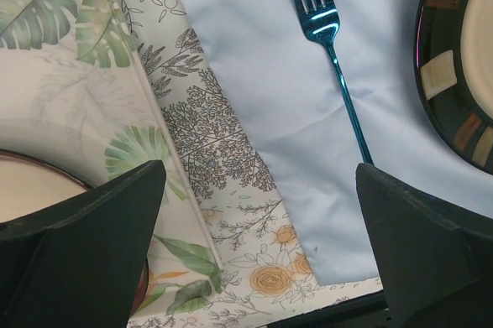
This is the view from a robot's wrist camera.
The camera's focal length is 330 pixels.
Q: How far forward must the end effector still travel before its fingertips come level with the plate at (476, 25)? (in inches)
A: Close to 3.7 inches.
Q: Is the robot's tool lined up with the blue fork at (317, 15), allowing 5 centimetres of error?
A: Yes
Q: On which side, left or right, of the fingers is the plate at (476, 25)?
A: Should be right.
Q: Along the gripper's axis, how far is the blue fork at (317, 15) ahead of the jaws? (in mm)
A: The blue fork at (317, 15): 103 millimetres.
